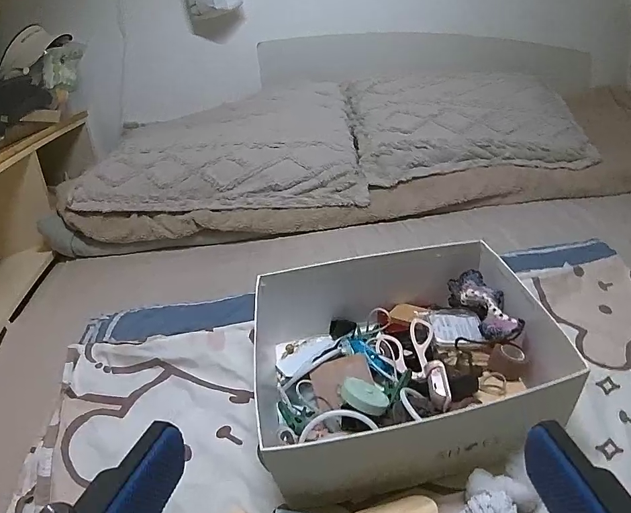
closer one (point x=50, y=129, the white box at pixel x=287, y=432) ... The white box at pixel x=287, y=432
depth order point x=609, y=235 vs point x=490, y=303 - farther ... Point x=609, y=235
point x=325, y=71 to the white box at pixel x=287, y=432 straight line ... 104.9 centimetres
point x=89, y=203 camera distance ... 84.0 centimetres
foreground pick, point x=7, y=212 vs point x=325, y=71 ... Point x=7, y=212
